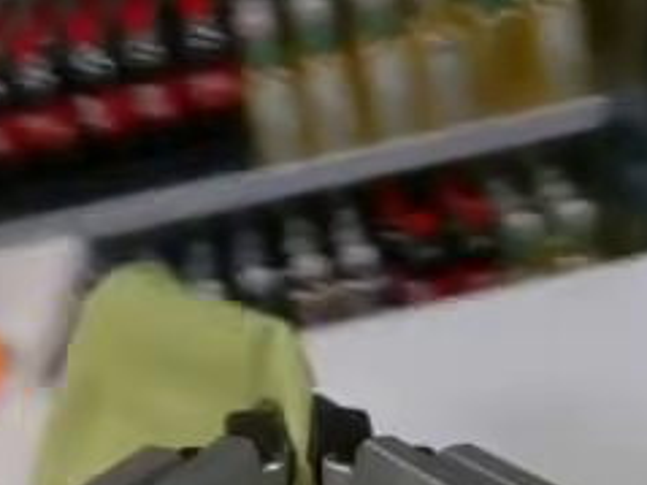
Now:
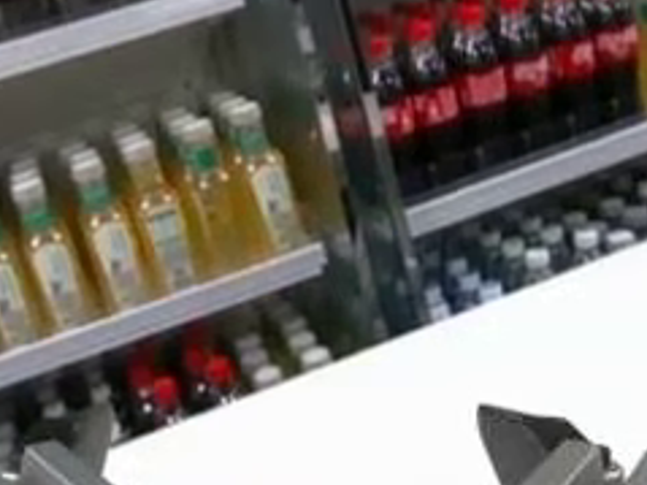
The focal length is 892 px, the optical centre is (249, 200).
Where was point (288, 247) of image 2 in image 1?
[567, 96]
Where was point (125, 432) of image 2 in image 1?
[373, 255]
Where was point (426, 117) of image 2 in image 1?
out of view
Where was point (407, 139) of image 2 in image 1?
out of view
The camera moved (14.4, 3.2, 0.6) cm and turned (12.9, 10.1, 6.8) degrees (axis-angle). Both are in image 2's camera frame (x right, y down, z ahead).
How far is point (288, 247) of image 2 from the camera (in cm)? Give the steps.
Match in image 1: (567, 96)
Lens distortion: small
With the camera's turn undone = (567, 96) rotated by (-12.9, -10.1, -6.8) degrees = (395, 272)
Disparity in x = 395 - 288 = 107 px
Pixels from centre = 395 - 249 = 146 px
Depth = (focal length * move right - pixels from centre * move ahead) / disparity = (892 * 14.4 - 146 * 0.6) / 107 = (12844.8 - 87.6) / 107 = 12757.2 / 107 = 119.2 cm
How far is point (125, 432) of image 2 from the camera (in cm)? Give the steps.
Match in image 1: (373, 255)
Lens distortion: small
With the camera's turn undone = (373, 255) rotated by (-12.9, -10.1, -6.8) degrees = (234, 455)
Disparity in x = 234 - 125 = 109 px
Pixels from centre = 234 - 249 = -15 px
Depth = (focal length * move right - pixels from centre * move ahead) / disparity = (892 * 14.4 - (-15) * 0.6) / 109 = (12844.8 - (-9)) / 109 = 12853.8 / 109 = 117.9 cm
